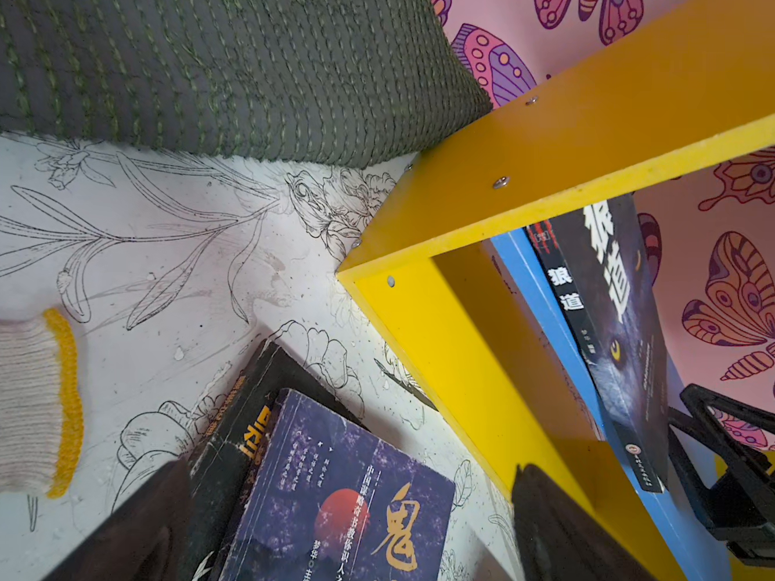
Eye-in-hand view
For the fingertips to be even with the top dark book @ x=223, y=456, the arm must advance 89 millimeters.
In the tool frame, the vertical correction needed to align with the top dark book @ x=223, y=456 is 100 millimeters down.
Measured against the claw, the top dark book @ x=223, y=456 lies left.
